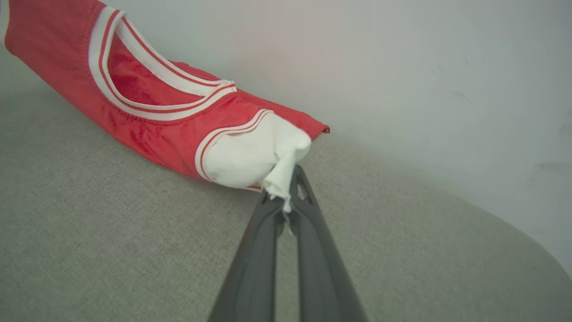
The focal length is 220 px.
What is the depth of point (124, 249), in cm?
18.2
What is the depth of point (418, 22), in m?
0.346
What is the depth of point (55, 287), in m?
0.155
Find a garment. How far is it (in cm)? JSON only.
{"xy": [153, 123], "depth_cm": 24.3}
